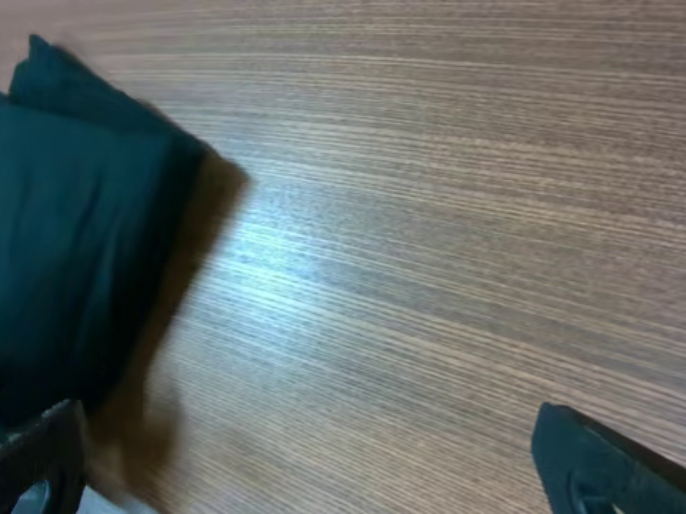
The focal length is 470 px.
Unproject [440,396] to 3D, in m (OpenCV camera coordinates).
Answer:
(0.046, 0.066, 0.221)

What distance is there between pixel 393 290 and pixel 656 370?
11.5 cm

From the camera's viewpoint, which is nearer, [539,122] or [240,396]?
[539,122]

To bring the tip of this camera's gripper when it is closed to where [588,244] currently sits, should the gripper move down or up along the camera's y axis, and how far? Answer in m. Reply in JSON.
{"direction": "up", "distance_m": 0.040}

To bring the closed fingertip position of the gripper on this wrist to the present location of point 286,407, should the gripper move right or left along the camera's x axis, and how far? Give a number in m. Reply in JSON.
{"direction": "left", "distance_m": 0.026}

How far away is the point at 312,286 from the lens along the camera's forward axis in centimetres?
25.6

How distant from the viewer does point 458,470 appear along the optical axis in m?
0.212

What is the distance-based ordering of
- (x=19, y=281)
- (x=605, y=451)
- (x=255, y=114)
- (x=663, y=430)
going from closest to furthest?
1. (x=605, y=451)
2. (x=663, y=430)
3. (x=19, y=281)
4. (x=255, y=114)

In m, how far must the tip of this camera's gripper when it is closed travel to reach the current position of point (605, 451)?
0.050

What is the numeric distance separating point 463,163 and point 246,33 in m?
0.177

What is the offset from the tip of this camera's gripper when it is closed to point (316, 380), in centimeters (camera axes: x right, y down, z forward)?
(-1.0, 3.1, 15.1)

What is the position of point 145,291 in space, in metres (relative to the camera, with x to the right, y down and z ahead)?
(-0.124, 0.022, 0.285)

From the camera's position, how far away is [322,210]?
0.859 feet

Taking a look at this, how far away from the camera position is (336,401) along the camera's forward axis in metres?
0.239

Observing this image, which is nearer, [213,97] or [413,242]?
[413,242]

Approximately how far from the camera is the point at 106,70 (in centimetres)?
35.5

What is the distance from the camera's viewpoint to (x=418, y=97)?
25.2 centimetres

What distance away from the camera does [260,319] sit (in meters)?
0.264

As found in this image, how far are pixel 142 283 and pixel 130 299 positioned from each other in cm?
1.2

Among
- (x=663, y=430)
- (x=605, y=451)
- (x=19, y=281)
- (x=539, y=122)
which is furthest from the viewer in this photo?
(x=19, y=281)

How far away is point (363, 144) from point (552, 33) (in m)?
0.107

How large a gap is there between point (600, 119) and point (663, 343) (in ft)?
0.334

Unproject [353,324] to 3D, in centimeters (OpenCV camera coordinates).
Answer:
(0.5, 3.5, 24.3)

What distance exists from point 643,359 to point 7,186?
340mm

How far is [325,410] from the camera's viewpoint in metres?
0.240

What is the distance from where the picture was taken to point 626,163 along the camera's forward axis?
209 millimetres

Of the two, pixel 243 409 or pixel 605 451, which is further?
pixel 243 409
